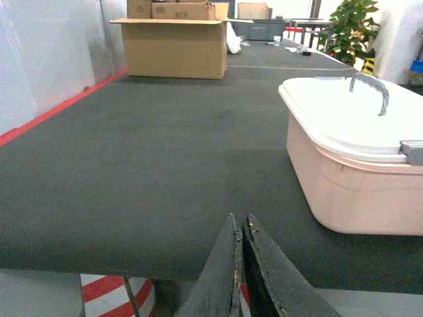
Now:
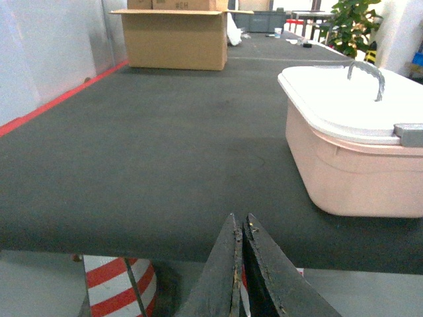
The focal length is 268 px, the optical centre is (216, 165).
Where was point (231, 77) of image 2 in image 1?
[231, 86]
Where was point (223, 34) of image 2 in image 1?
[222, 42]
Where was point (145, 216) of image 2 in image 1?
[142, 234]
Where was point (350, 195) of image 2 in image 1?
[355, 213]
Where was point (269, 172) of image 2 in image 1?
[270, 185]
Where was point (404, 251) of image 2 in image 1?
[412, 271]
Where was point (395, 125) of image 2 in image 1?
[401, 142]
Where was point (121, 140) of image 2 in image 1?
[119, 152]
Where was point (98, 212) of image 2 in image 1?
[94, 229]
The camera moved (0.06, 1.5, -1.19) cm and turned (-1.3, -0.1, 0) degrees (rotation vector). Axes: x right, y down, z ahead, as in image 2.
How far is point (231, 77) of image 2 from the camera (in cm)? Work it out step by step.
In image 1: (231, 86)
Lens distortion: small
Without the rotation = (231, 86) rotated by (1.3, 0.1, 0) degrees = (232, 79)
Disparity in y = 79 - 77 = 2 px, too small to triangulate
Depth by eye ≈ 117.3 cm
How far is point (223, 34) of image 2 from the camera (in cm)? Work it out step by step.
In image 1: (222, 42)
Lens distortion: small
Without the rotation = (222, 42) rotated by (1.3, 0.1, 0) degrees = (223, 35)
Disparity in y = 35 - 34 = 1 px, too small to triangulate
Depth by eye ≈ 118.2 cm
